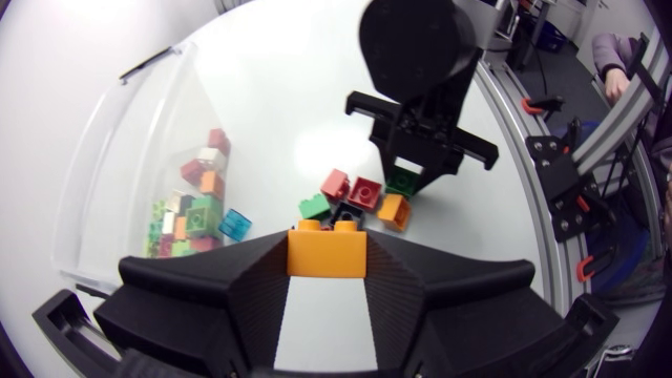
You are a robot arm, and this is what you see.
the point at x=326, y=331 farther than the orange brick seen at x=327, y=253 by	0.131 meters
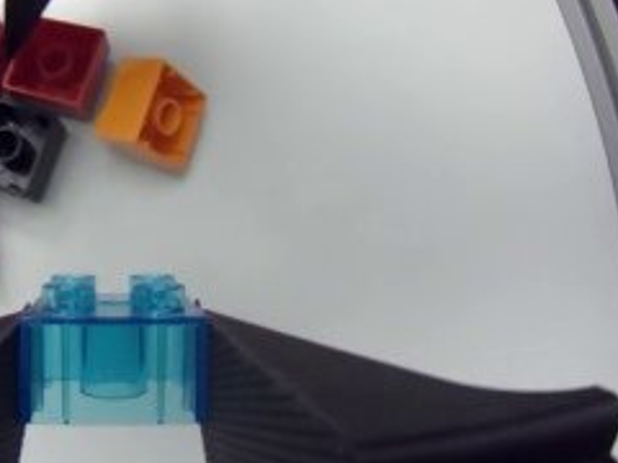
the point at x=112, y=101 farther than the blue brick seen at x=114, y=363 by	0.101 meters
